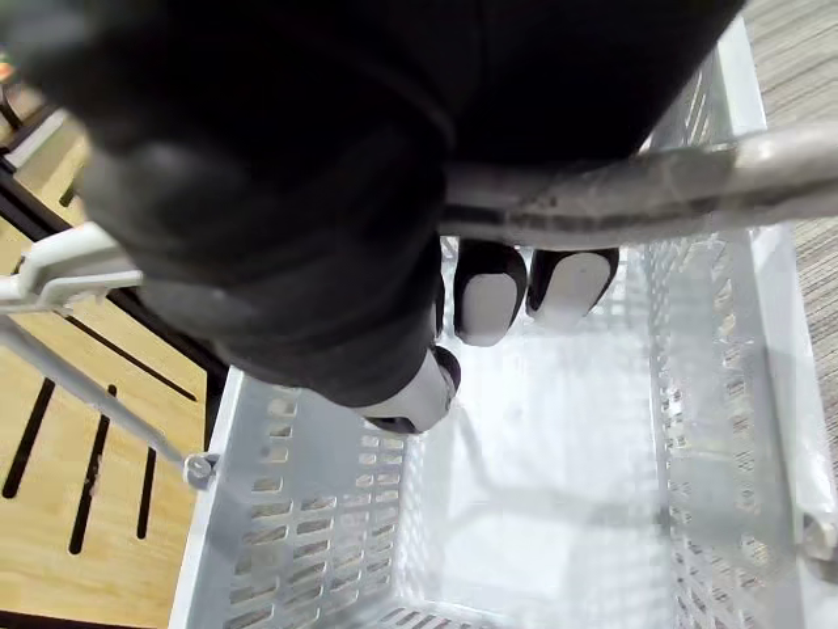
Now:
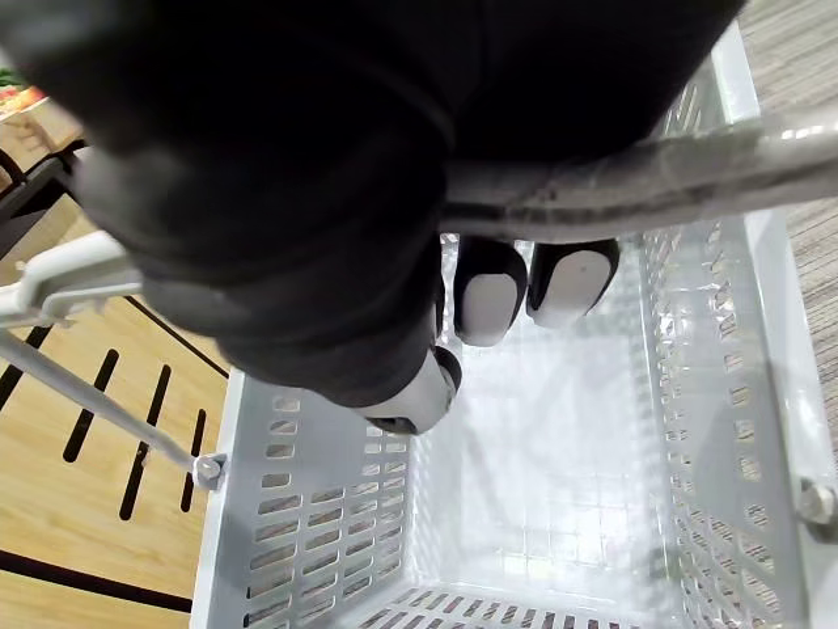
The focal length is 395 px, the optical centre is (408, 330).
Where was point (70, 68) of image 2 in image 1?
on the gripper
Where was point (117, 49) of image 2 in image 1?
on the gripper
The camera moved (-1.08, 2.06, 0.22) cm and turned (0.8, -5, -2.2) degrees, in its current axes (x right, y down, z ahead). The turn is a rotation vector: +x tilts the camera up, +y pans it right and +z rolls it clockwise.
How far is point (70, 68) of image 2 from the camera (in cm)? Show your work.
Match in image 1: it moves with the camera, so can't triangulate
Estimated depth ≈ 3.7 cm
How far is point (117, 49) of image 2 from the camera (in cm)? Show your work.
Match in image 1: it moves with the camera, so can't triangulate
Estimated depth ≈ 3.6 cm
